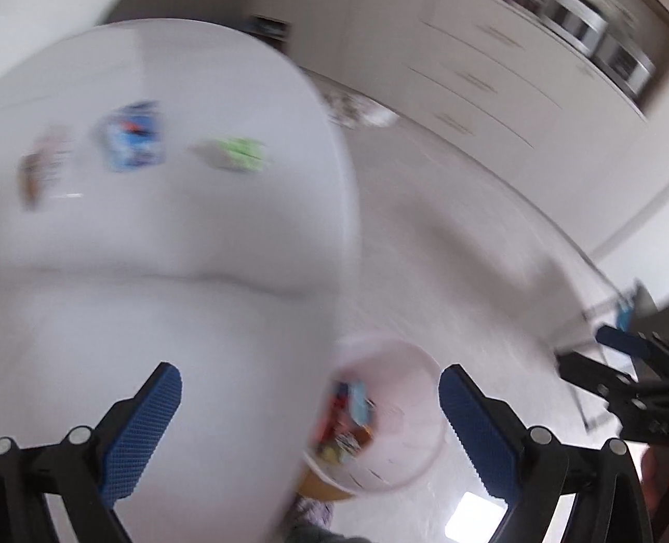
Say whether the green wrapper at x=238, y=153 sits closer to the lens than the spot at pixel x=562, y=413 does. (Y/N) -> Y
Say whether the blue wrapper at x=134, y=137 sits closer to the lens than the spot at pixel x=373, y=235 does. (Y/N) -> Y
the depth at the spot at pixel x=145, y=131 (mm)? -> Roughly 281 mm
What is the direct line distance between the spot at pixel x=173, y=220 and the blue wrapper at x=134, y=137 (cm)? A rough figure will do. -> Roughly 12 cm
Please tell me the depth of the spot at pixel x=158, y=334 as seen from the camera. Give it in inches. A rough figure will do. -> Roughly 8 in
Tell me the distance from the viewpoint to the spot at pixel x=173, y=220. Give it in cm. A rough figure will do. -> Roughly 26 cm
